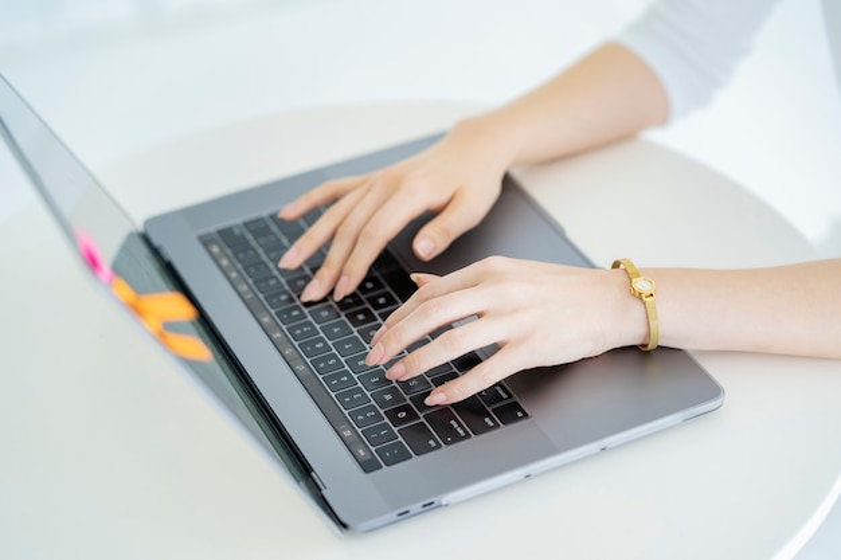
(1) What depth would a depth sensor at the camera report for the laptop keyboard?
a. 2.1 metres
b. 3.6 metres
c. 1.2 metres
d. 6.2 metres
Solution: c.
